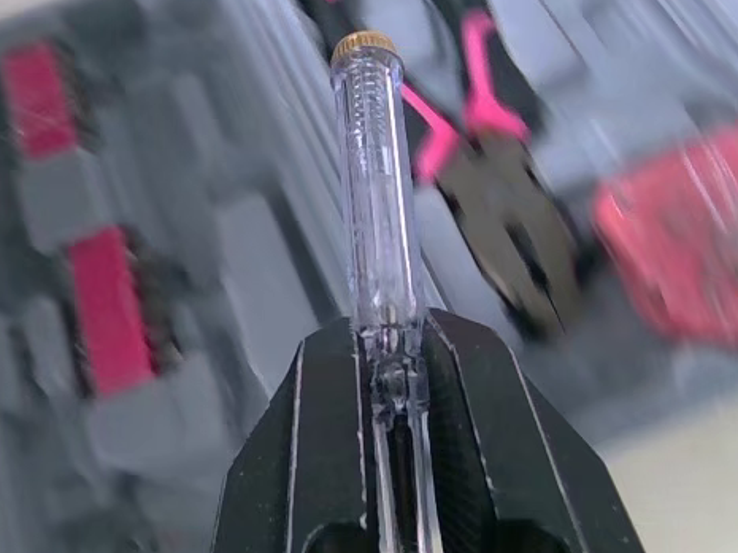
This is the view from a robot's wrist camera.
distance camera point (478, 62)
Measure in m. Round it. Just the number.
0.19

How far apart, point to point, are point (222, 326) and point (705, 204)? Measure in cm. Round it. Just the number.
13

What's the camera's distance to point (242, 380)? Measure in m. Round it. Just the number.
0.16

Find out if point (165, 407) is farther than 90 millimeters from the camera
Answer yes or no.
yes

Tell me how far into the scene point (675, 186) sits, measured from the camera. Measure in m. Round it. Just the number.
0.17

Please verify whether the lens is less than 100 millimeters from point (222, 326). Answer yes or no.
no

